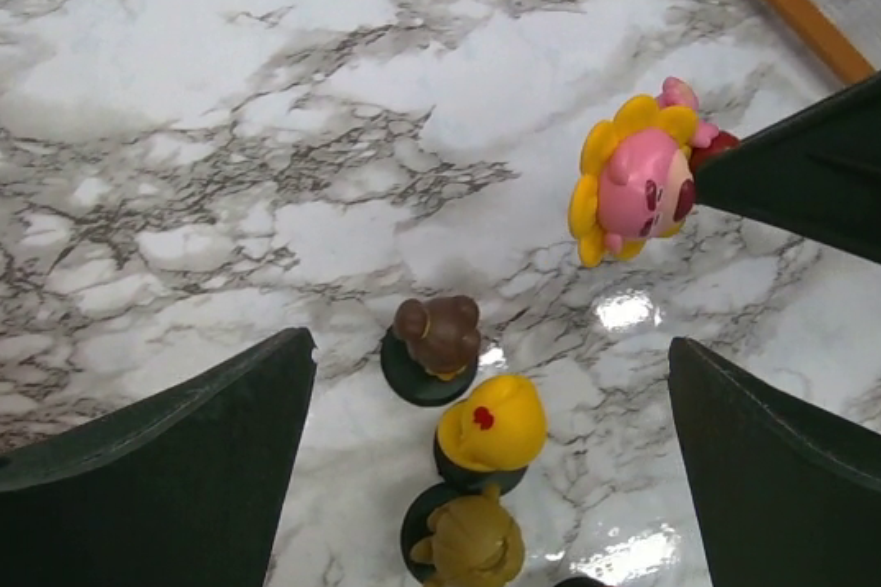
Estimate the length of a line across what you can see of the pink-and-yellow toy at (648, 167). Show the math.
True span ≈ 5.7 cm
Edges: (572, 236), (702, 119)
Apparent span = sqrt((702 - 572)^2 + (236 - 119)^2) = 175 px
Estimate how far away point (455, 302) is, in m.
0.27
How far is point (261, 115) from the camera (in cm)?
31.7
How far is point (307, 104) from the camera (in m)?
0.33
